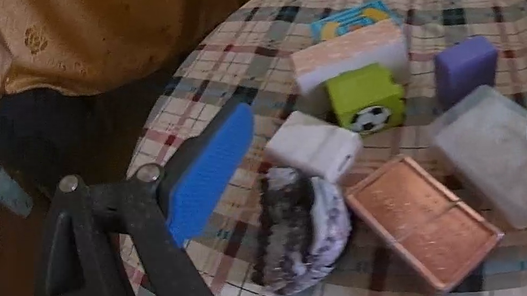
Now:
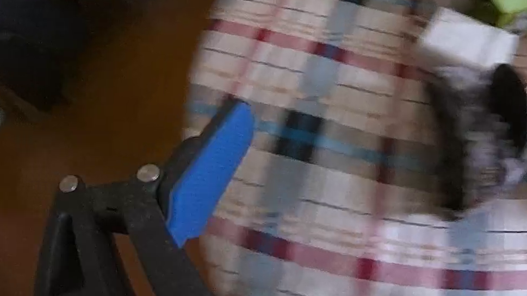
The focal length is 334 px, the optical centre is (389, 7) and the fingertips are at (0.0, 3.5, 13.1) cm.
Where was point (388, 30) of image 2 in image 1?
[260, 133]
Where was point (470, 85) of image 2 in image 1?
[286, 186]
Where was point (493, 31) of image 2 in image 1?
[330, 131]
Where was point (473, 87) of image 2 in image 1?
[287, 188]
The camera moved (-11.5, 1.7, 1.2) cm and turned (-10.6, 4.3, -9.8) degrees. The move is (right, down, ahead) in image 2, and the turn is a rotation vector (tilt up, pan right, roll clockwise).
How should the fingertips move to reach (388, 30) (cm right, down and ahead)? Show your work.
Same point in image 1: (260, 133)
Lens distortion: too large to triangulate
Estimated depth ≈ 19.9 cm
Right of the camera = (x − centre x) × depth ÷ focal length = (388 − 389) × 19.9 ÷ 334 = -0.1 cm
Down from the camera = (y − centre y) × depth ÷ focal length = (30 − 7) × 19.9 ÷ 334 = 1.4 cm
From the fingertips = (right, down, depth) − fingertips = (-0.1, 1.4, 19.9) − (0.0, 3.5, 13.1) = (-0.1, -2.1, 6.8) cm
Between the fingers? no
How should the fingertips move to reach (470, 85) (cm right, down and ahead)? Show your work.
Same point in image 1: (286, 186)
Lens distortion: too large to triangulate
Estimated depth ≈ 14.5 cm
Right of the camera ≈ 3.7 cm
Down from the camera ≈ 3.5 cm
From the fingertips = (right, down, depth) − fingertips = (3.7, 3.5, 14.5) − (0.0, 3.5, 13.1) = (3.7, 0.0, 1.4) cm
Between the fingers? maybe
